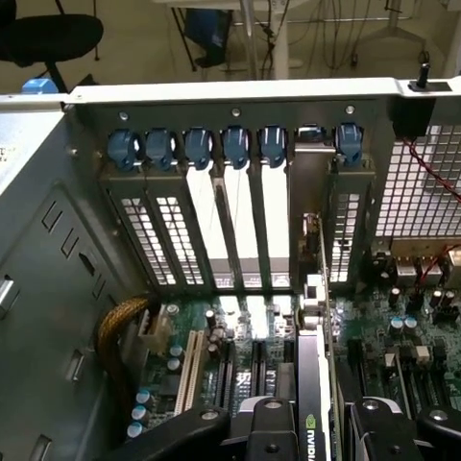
(1) In the real world, how wide is one of the blue clips? Measure in centimeters. Format: JSON
Solution: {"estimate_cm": 1.4}
(2) how big is the blue clips lengthwise
Measure in centimeters. Format: JSON
Solution: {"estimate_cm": 2.1}
(3) What's the range from the camera to the blue clips? Measure in centimeters. Format: JSON
Solution: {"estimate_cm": 19.8}
